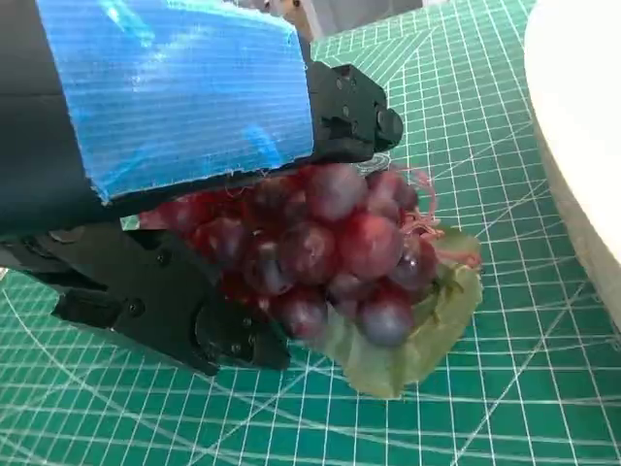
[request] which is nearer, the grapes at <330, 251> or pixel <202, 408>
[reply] Looks like the grapes at <330, 251>.
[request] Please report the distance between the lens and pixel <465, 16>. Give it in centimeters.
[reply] It's roughly 27.8 cm from the lens.
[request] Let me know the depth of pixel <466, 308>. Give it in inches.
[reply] 4.7 in.
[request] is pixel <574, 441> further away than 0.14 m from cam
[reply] no
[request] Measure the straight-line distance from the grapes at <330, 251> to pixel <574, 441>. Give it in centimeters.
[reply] roughly 7.8 cm
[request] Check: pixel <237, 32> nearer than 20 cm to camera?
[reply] yes
